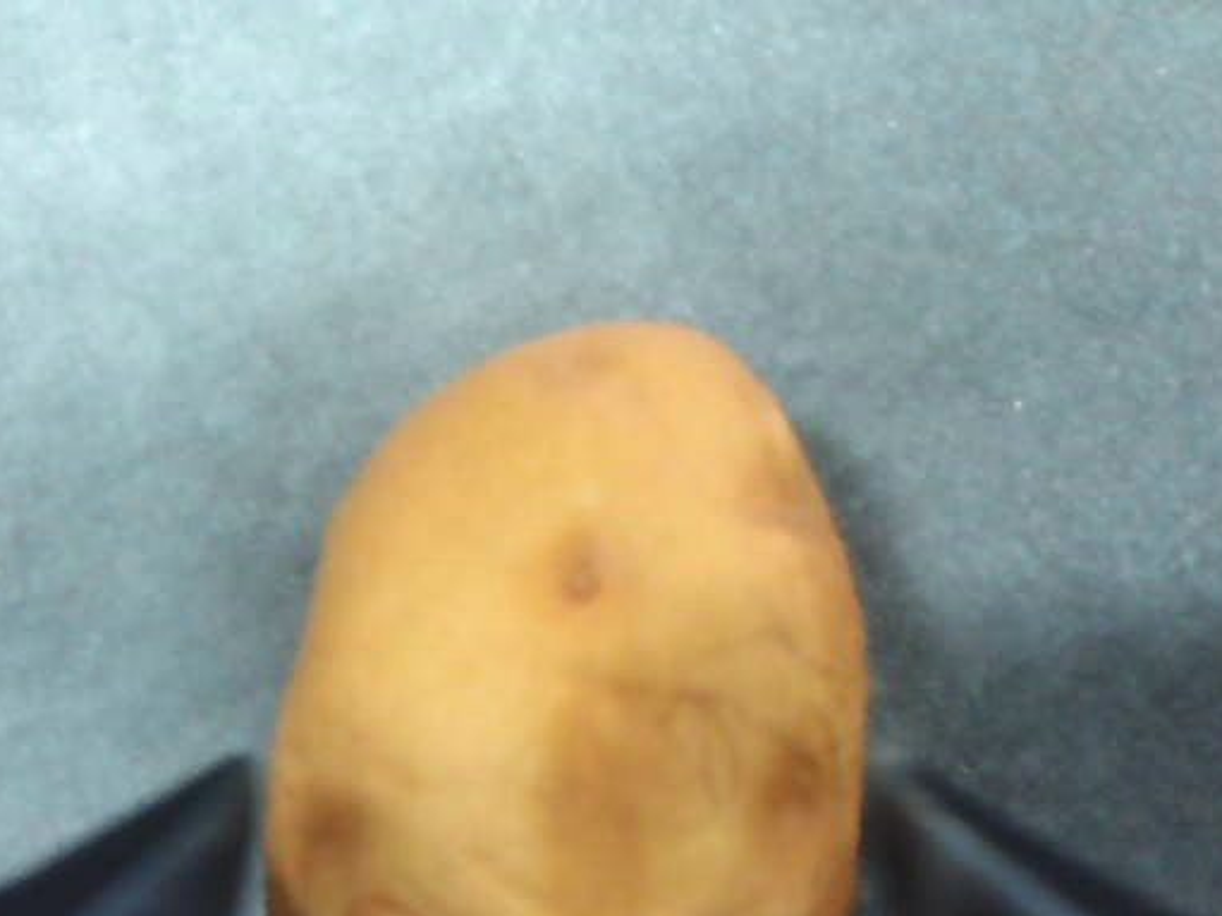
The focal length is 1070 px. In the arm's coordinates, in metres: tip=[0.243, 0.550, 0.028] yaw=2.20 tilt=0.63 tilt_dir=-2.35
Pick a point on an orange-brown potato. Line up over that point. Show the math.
Orange-brown potato: pixel (563, 716)
Spot straight below the gripper: (580, 778)
Error right in the image ≈ 0.004 m
Error up in the image ≈ 0.002 m
Image right, in the arm's axes = (cos(yaw), sin(yaw)) = (cos(2.20), sin(2.20)) = (-0.589, 0.808)
Image up, in the arm's axes = (-sin(yaw), cos(yaw)) = (-0.808, -0.589)
Move = error right × image right + error up × image up = 0.004 × (-0.589, 0.808) + 0.002 × (-0.808, -0.589) = (-0.004, 0.002) m
Goal = tip + move = (0.243, 0.550) + (-0.004, 0.002) = (0.239, 0.552) m
Distance to move = √((-0.004)² + 0.002²) = 0.004 m
Lined up before moving (within 0.02 m)? 0.004 < 0.02, so yes
